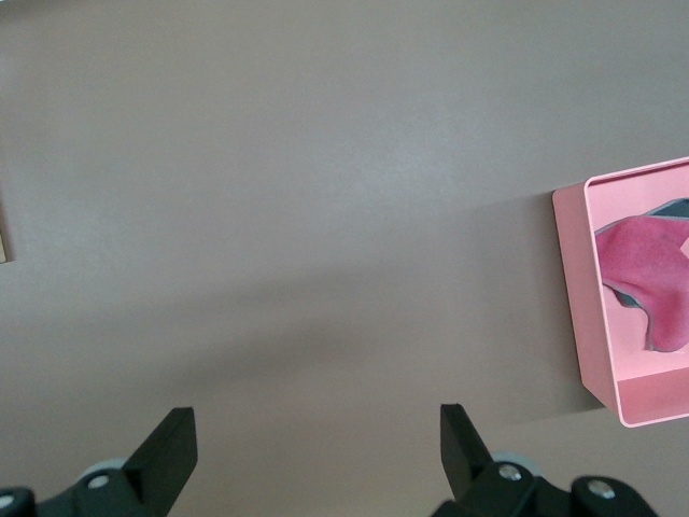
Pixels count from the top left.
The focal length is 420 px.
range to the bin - 58.8 centimetres
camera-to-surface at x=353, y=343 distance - 61.5 centimetres
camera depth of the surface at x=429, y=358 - 61.7 centimetres
